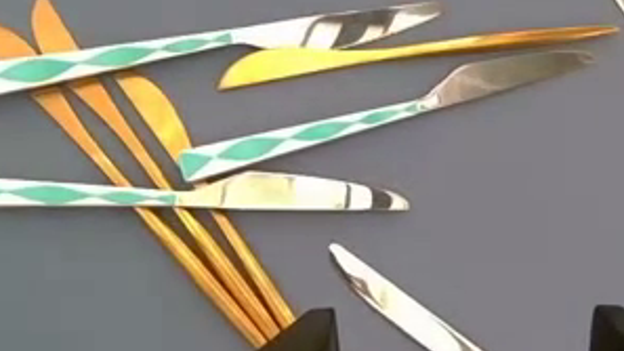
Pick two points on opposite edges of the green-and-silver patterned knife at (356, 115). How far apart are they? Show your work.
Actual size ≈ 22.0 cm
Edges: (179, 167), (579, 50)
Apparent size = √((579 - 179)² + (167 - 50)²) = 417 px
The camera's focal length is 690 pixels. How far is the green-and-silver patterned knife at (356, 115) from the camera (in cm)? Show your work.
Depth = focal length · actual size / apparent size = 690 · 22.0 / 417 = 36.4 cm
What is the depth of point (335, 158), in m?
0.337
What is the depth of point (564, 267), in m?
0.365
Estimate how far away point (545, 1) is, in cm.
37.5
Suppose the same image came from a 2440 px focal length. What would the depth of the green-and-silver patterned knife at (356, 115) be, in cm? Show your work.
Depth = focal length · actual size / apparent size = 2440 · 22.0 / 417 = 128.7 cm
